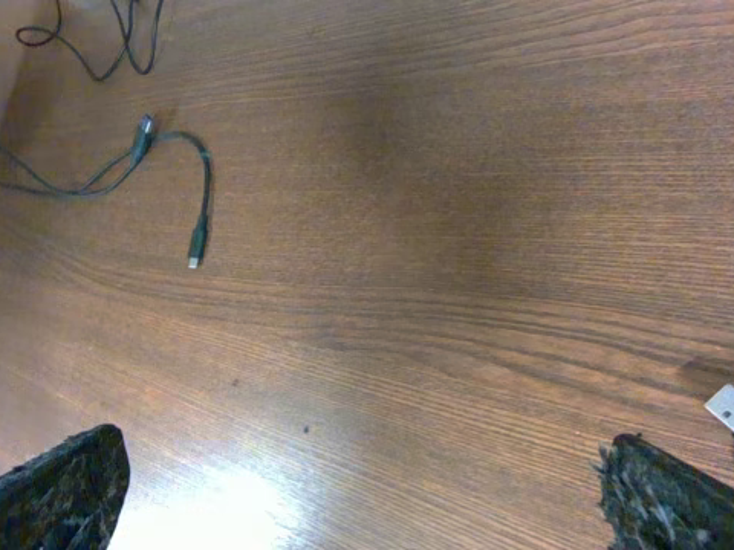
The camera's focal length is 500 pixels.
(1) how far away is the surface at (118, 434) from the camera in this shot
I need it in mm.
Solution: 93
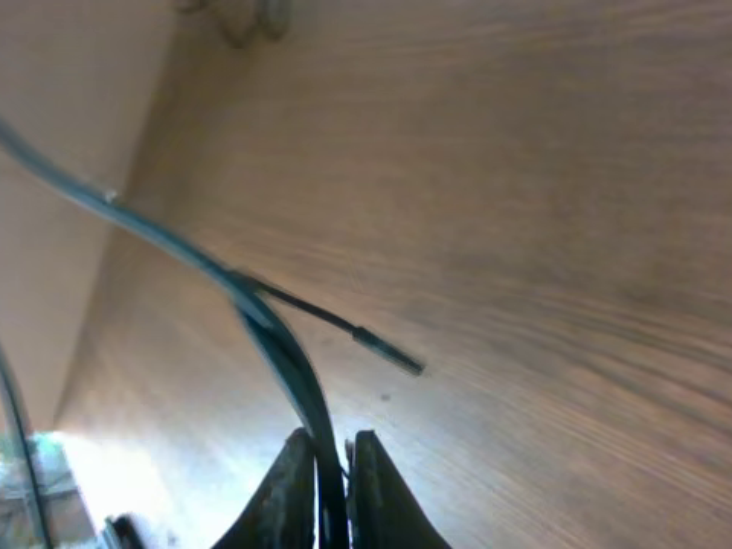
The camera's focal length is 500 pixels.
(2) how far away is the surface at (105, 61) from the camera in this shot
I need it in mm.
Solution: 718
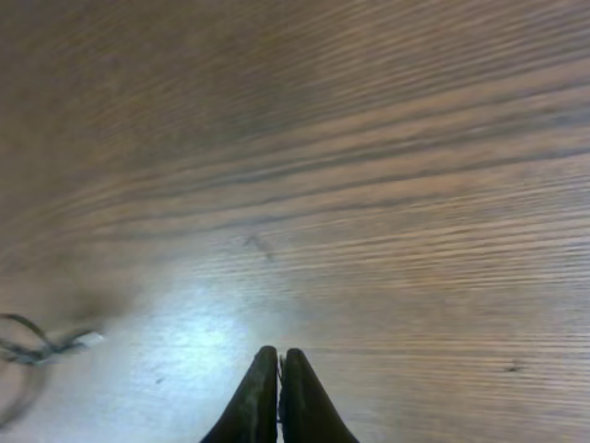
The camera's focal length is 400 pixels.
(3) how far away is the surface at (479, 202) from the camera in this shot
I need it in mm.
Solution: 142
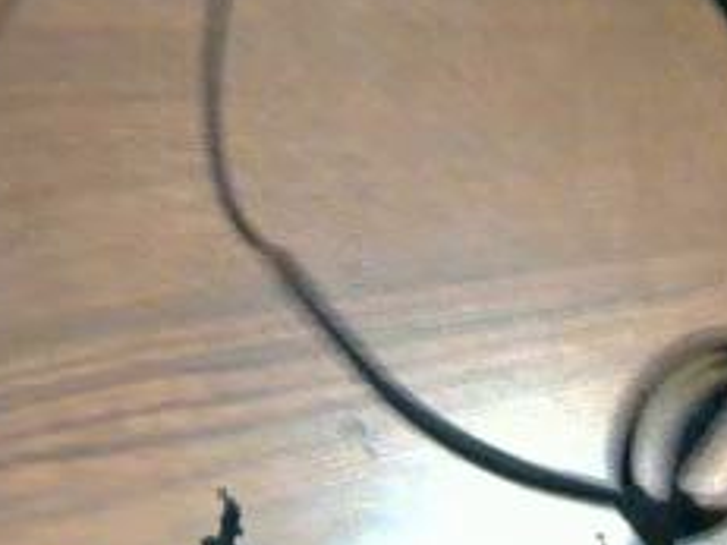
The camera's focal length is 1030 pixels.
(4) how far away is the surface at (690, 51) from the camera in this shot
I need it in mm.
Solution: 456
